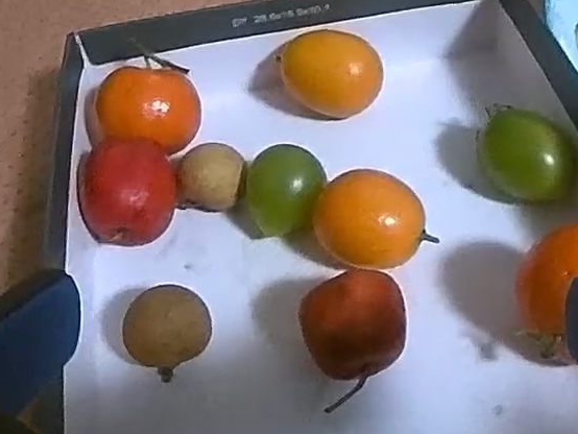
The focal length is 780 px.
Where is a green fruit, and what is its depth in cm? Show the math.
Position in the image: (527, 155)
Opposite edges: (477, 149), (576, 161)
Apparent span = sqrt((576 - 477)^2 + (161 - 149)^2) = 100 px
Real span ≈ 3.3 cm
Depth = focal length * real span / apparent span = 780 * 3.3 / 100 = 25.7 cm
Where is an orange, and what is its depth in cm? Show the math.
Position in the image: (139, 104)
Opposite edges: (96, 94), (200, 117)
Apparent span = sqrt((200 - 96)^2 + (117 - 94)^2) = 107 px
Real span ≈ 3.7 cm
Depth = focal length * real span / apparent span = 780 * 3.7 / 107 = 27.0 cm
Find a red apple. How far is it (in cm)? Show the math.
Position in the image: (127, 184)
Opposite edges: (127, 139), (127, 245)
Apparent span = 245 - 139 = 106 px
Real span ≈ 3.4 cm
Depth = focal length * real span / apparent span = 780 * 3.4 / 106 = 25.0 cm
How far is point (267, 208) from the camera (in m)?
0.240
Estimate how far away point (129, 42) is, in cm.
28.1
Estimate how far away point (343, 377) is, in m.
0.202
